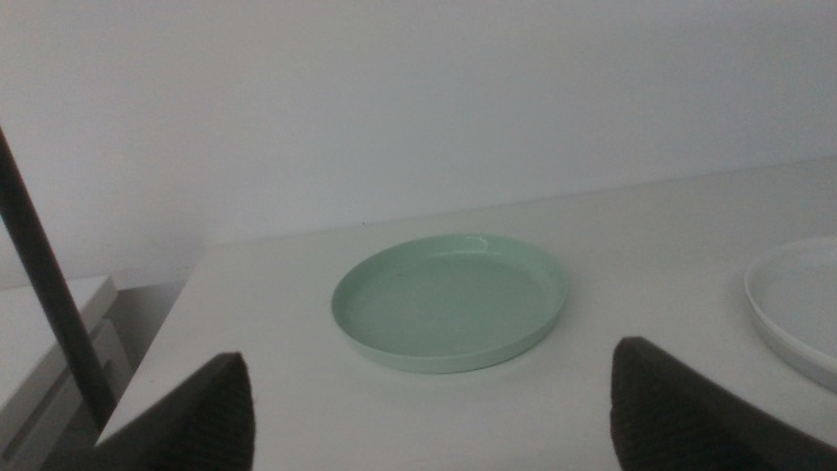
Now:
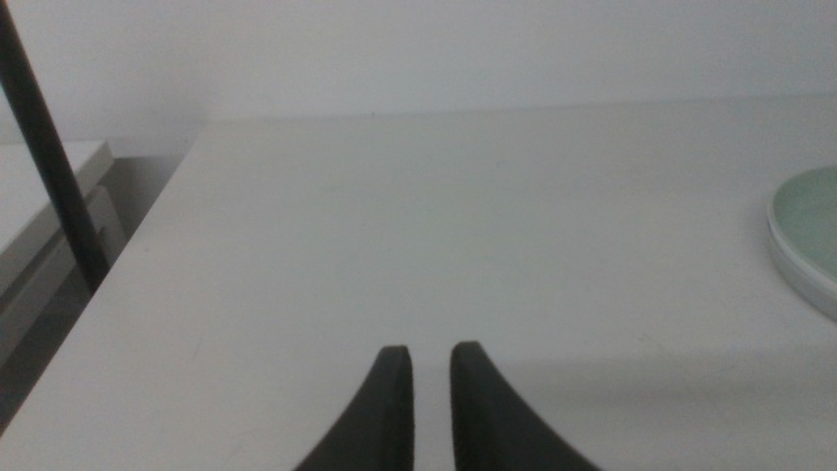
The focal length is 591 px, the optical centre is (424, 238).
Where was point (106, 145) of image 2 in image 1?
[110, 280]
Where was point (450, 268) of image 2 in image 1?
[449, 371]
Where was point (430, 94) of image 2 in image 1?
[417, 200]
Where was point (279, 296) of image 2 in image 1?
[283, 416]
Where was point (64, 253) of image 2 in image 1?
[70, 391]
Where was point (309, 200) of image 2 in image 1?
[307, 315]
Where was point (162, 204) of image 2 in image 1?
[165, 333]
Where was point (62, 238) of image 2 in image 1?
[68, 376]
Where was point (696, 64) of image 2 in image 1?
[662, 149]
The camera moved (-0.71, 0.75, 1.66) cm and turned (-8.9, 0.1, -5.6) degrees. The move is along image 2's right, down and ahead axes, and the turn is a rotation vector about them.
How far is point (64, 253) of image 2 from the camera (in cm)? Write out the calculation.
In image 1: (70, 391)
Lens distortion: small
Corrected for the turn = (70, 391) rotated by (8.9, -0.1, 5.6) degrees = (68, 262)
Parallax in y = 262 − 253 = 9 px, too small to triangulate
Estimated depth ≈ 48.4 cm
